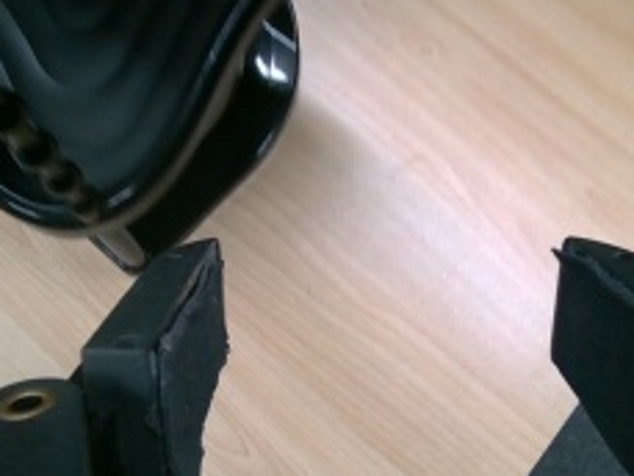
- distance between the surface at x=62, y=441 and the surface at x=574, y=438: 1.16 m
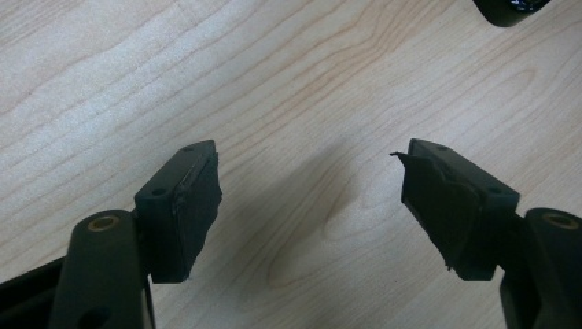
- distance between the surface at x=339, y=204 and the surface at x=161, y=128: 0.08 m
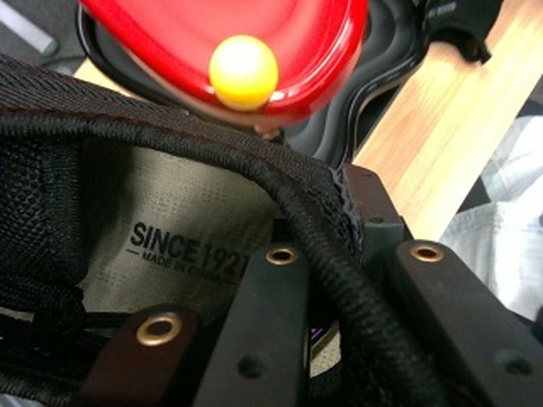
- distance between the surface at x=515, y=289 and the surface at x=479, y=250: 0.07 m
